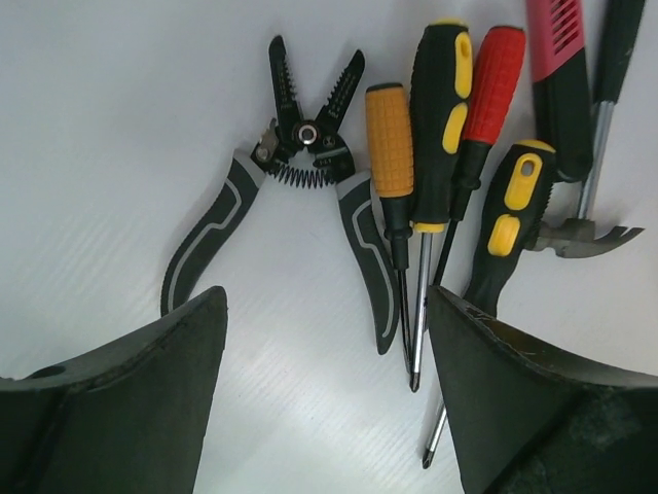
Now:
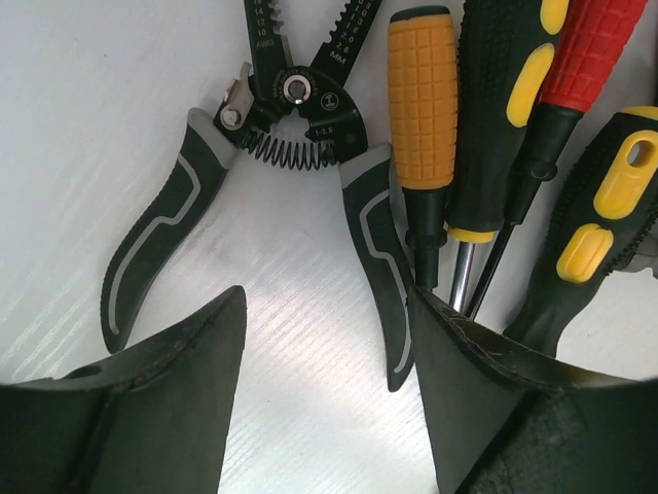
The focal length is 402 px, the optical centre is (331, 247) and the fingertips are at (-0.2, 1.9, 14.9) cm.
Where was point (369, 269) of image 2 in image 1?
[360, 256]
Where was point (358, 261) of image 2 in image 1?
[351, 254]
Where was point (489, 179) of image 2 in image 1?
[437, 188]
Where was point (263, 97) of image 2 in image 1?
[284, 140]
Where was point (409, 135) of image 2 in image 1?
[382, 161]
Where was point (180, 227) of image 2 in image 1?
[226, 231]
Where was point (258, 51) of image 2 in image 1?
[282, 111]
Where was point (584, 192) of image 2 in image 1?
[499, 195]
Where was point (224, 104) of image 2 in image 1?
[258, 145]
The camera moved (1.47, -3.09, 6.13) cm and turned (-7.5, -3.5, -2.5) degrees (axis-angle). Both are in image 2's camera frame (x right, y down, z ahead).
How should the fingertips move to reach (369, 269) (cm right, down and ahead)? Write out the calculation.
Match in image 1: (360, 256)
Lens distortion: small
With the camera's turn undone = (360, 256) rotated by (7.5, 3.5, 2.5) degrees = (386, 205)
Shift in y = 205 - 269 = -64 px
Pixels from centre = 205 - 247 = -42 px
Depth = (focal length × move down - pixels from centre × move ahead) / shift = (402 × (-3.09) - (-42) × 6.13) / (-64) = (-1242.18 - (-257.46)) / (-64) = -984.72 / (-64) = 15.4 cm
Right of the camera = (x - centre x) × depth / focal length = (369 - 331) × 15.4 / 402 = 1.5 cm
Down from the camera = (y - centre y) × depth / focal length = (269 - 247) × 15.4 / 402 = 0.8 cm
From the fingertips = (right, down, depth) - fingertips = (1.5, 0.8, 15.4) - (-0.2, 1.9, 14.9) = (1.7, -1.1, 0.5) cm
Would the fingertips close on that exact spot? maybe
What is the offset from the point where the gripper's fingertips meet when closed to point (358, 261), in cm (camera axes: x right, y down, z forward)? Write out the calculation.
Match in image 1: (351, 254)
Lens distortion: small
With the camera's turn undone = (351, 254) rotated by (7.5, 3.5, 2.5) degrees = (377, 203)
Shift in y = 203 - 261 = -58 px
Pixels from centre = 203 - 247 = -44 px
Depth = (focal length × move down - pixels from centre × move ahead) / shift = (402 × (-3.09) - (-44) × 6.13) / (-58) = (-1242.18 - (-269.72)) / (-58) = -972.46 / (-58) = 16.8 cm
Right of the camera = (x - centre x) × depth / focal length = (358 - 331) × 16.8 / 402 = 1.1 cm
Down from the camera = (y - centre y) × depth / focal length = (261 - 247) × 16.8 / 402 = 0.6 cm
From the fingertips = (right, down, depth) - fingertips = (1.1, 0.6, 16.8) - (-0.2, 1.9, 14.9) = (1.3, -1.3, 1.9) cm
Would the fingertips close on that exact spot? no
